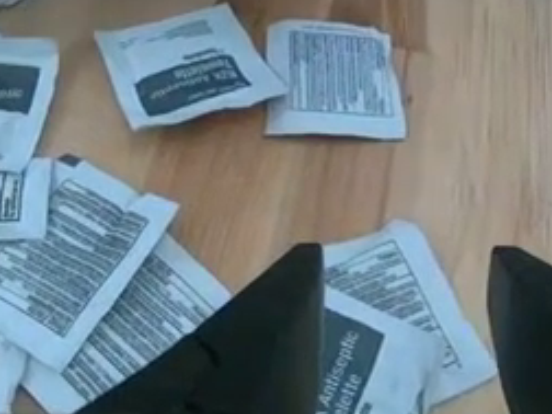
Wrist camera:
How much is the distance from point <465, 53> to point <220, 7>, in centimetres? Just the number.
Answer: 9.5
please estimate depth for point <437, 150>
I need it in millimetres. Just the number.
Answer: 240
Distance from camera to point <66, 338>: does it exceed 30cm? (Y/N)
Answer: N.
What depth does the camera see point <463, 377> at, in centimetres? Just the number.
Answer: 20.0
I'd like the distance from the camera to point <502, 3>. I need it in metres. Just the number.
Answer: 0.278
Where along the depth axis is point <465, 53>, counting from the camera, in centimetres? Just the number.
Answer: 26.3
